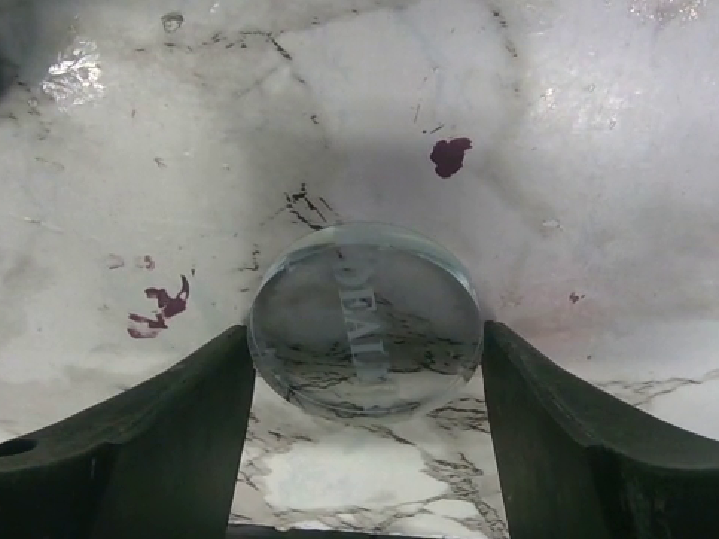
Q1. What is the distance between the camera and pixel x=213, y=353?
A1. 12.3 cm

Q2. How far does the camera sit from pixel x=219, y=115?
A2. 12.2 cm

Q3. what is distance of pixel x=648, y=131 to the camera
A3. 11.8 cm

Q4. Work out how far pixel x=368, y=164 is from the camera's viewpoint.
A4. 12.6 cm

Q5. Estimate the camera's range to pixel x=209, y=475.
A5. 11.4 cm

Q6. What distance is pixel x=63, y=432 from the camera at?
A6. 8.5 cm

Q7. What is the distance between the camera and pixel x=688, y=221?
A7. 12.9 cm

